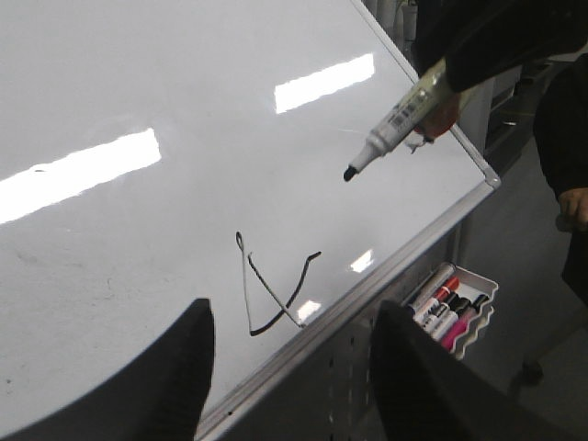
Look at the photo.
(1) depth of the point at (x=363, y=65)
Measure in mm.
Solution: approx. 576 millimeters
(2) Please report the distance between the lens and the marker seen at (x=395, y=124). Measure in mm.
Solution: approx. 217 millimeters
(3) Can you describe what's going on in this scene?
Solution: A large whiteboard with a few dark pen strokes on it fills much of the view, with bright light reflecting off its surface. A marker with its dark tip exposed is held over the board from the upper right, and a tray of more markers sits beyond the board's edge. Two dark gripper fingers reach in from the bottom of the picture.
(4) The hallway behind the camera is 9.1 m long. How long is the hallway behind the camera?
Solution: 9.1 m
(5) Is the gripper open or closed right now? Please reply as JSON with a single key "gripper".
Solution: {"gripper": "open"}
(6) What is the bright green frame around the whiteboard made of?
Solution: The whiteboard's frame isn't bright green; it's grey.
